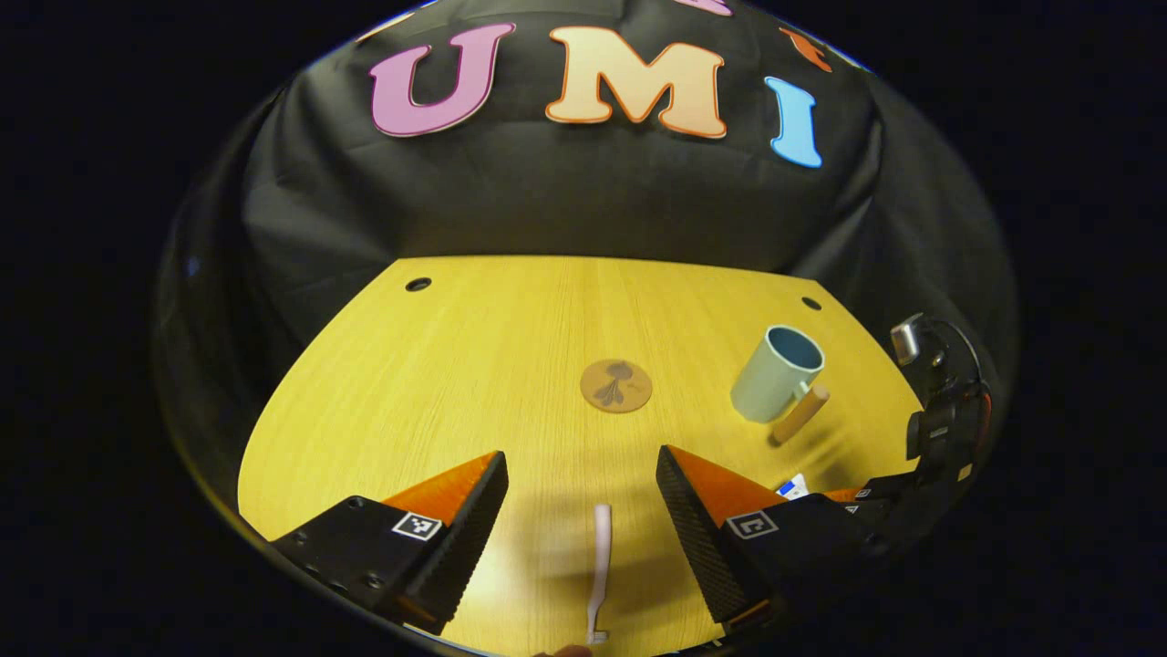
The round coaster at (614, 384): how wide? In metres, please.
0.074 m wide.
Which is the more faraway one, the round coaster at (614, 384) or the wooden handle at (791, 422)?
My answer is the round coaster.
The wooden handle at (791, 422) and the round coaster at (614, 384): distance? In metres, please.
0.189 m or so.
